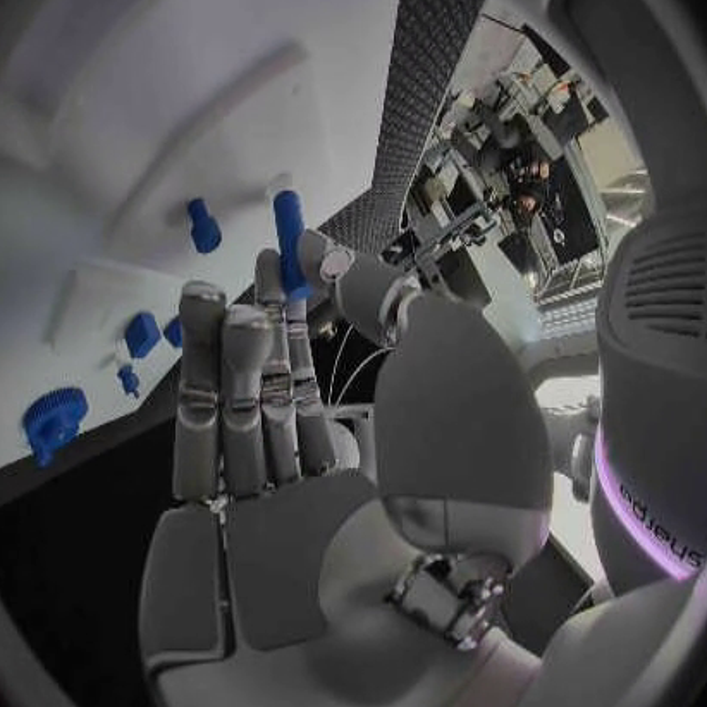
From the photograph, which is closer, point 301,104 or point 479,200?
point 301,104

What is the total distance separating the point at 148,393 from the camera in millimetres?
227

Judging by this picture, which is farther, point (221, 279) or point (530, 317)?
point (530, 317)

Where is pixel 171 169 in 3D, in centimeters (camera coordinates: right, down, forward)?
(-7.3, -5.9, 6.2)

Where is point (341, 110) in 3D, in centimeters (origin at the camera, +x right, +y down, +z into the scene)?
(-0.6, -11.1, 10.3)

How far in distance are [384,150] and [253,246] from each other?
0.451ft

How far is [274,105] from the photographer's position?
0.073 m

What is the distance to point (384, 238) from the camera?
18.47 inches

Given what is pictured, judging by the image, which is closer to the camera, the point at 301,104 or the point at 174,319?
the point at 301,104

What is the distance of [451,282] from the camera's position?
1.165 meters

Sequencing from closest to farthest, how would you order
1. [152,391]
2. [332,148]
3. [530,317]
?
1. [332,148]
2. [152,391]
3. [530,317]

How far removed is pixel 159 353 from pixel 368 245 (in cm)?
37.5

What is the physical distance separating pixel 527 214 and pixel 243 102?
9.764 feet

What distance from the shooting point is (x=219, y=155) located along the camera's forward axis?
0.075 meters

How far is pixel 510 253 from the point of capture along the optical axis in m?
2.426

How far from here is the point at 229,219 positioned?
114 mm

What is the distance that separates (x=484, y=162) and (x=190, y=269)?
2.576 m

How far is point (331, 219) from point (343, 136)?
11.0cm

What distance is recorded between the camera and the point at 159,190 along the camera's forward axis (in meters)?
0.064

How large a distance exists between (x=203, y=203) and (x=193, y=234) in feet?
0.047

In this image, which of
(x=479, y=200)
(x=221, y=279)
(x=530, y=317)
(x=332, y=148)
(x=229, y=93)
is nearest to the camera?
(x=229, y=93)

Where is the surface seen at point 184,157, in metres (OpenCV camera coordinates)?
(-0.067, -0.062, 0.063)

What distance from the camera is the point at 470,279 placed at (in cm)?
118.7
